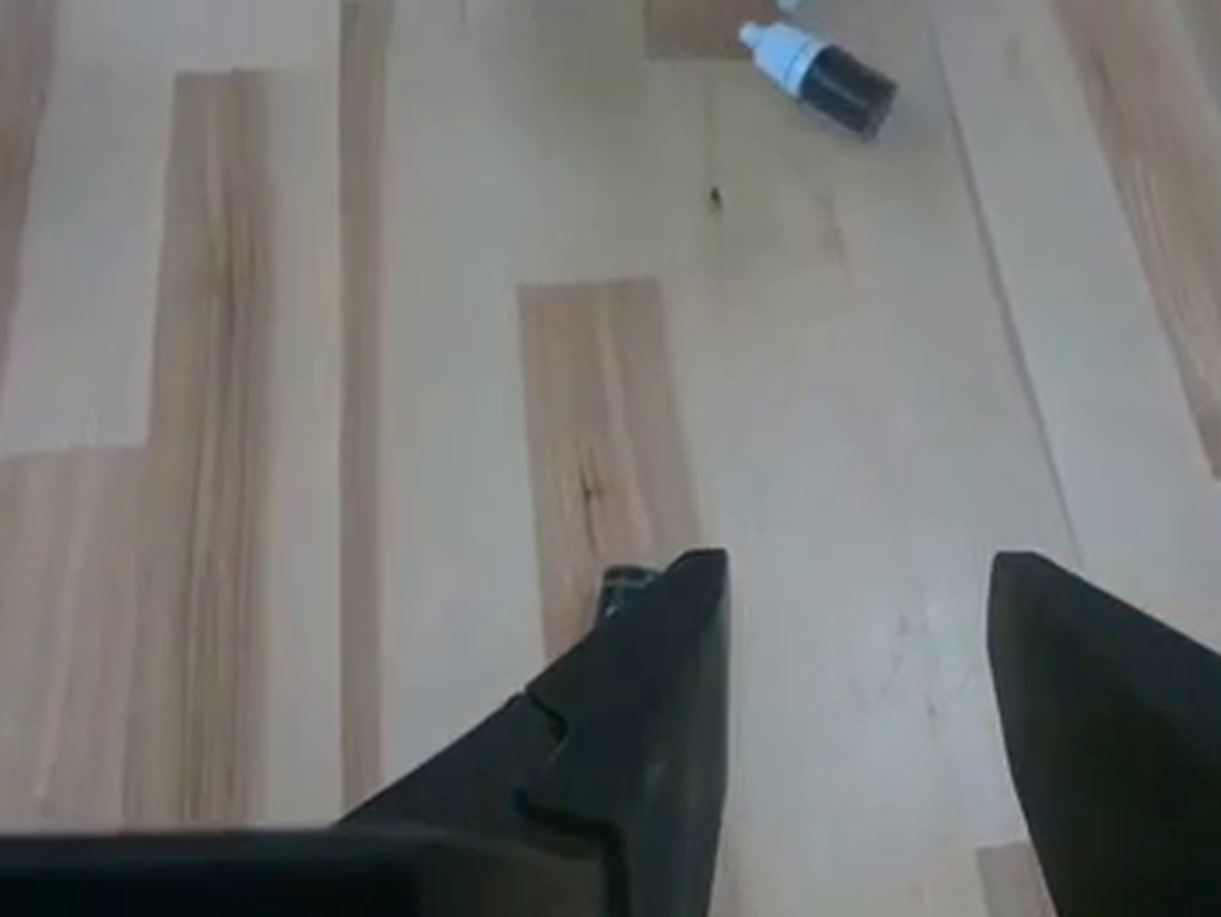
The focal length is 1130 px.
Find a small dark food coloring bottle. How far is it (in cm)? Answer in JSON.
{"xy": [815, 70], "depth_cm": 31.7}
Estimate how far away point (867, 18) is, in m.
0.351
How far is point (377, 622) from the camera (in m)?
0.251
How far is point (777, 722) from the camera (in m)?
0.255
